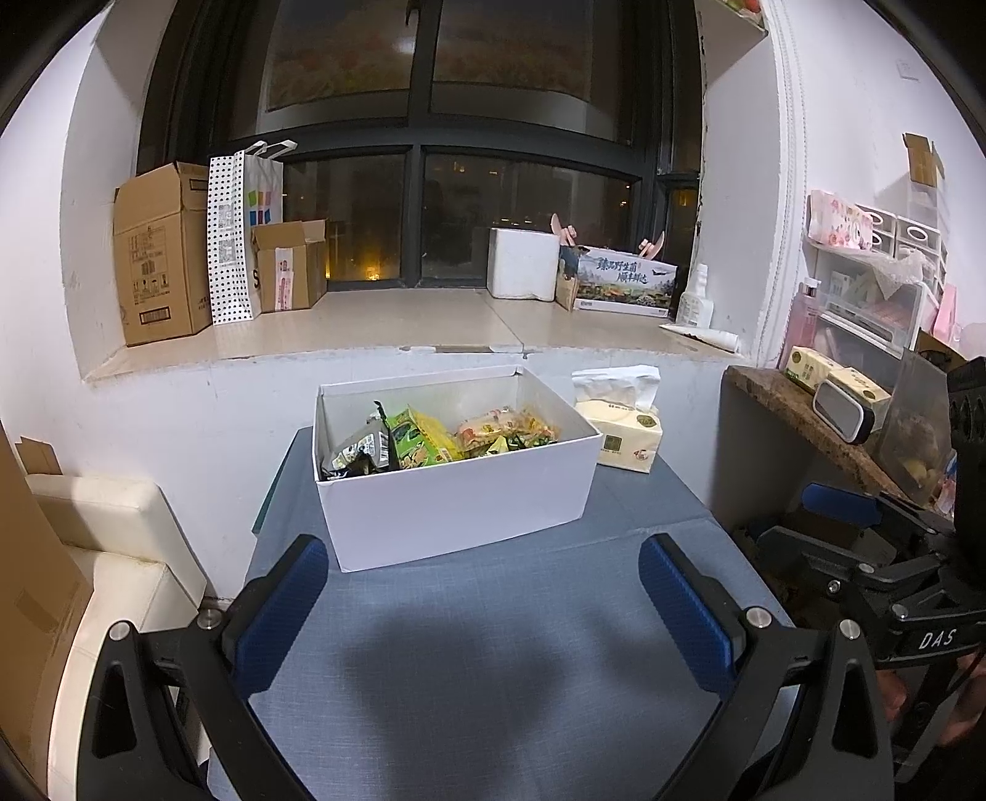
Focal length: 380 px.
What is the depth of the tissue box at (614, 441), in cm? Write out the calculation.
Actual span: about 9.0 cm
Edges: (610, 466), (621, 405)
Apparent span = sqrt((621 - 610)^2 + (466 - 405)^2) = 62 px
Depth = focal length * actual span / apparent span = 380 * 9.0 / 62 = 55.2 cm
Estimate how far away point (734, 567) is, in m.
0.366
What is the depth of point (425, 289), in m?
1.007
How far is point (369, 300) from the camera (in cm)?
86.3
